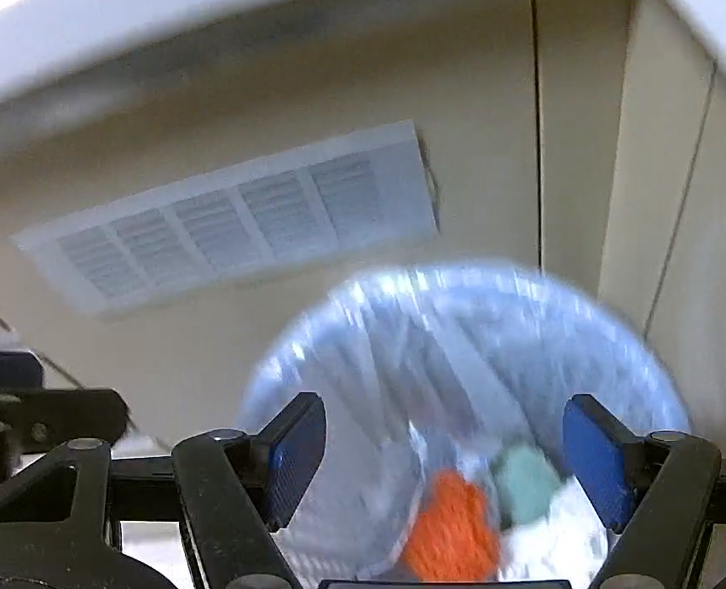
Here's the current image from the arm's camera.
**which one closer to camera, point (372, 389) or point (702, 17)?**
Point (702, 17).

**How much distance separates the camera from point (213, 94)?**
261mm.

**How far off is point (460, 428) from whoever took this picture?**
431mm.

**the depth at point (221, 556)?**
66mm.

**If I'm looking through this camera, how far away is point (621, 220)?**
346mm.

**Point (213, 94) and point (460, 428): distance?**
280mm.

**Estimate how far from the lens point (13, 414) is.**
152mm.

